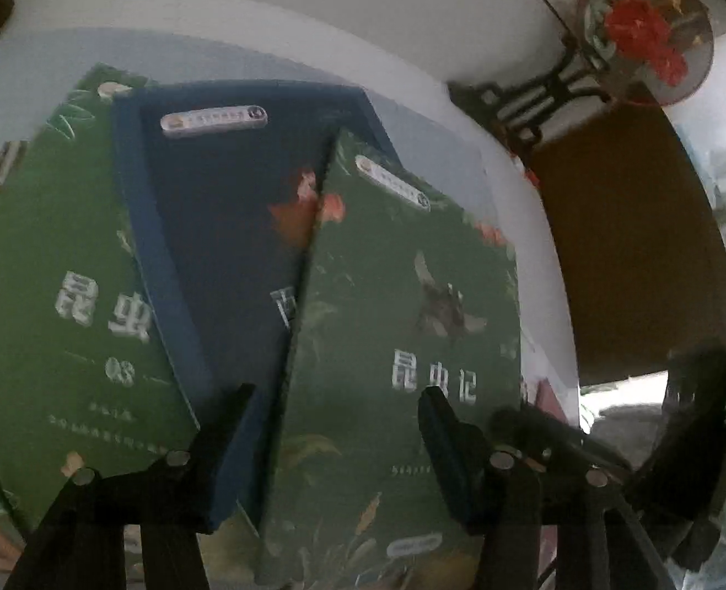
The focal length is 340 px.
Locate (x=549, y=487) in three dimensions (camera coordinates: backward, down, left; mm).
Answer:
(-65, 47, -47)

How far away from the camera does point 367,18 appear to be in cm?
24.4

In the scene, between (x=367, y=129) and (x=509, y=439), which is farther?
(x=367, y=129)

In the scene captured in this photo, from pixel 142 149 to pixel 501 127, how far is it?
391 millimetres

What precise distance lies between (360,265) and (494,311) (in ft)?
0.35

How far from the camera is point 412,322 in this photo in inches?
6.54

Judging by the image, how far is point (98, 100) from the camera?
10.7 centimetres

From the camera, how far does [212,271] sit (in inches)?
4.81

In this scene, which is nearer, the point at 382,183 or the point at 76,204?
the point at 76,204

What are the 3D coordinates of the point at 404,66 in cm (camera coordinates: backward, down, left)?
(-29.3, -23.8, -4.8)

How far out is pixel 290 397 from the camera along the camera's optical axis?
12.0cm

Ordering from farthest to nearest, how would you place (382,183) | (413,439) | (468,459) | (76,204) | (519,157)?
1. (519,157)
2. (382,183)
3. (413,439)
4. (76,204)
5. (468,459)

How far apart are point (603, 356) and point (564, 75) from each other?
0.34m

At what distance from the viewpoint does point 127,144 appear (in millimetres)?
111

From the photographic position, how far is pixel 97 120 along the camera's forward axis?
4.17 inches

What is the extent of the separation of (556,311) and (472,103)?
25.4cm

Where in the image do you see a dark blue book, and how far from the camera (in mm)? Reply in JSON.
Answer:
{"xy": [226, 247], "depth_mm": 127}

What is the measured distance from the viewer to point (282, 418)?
11.5 centimetres
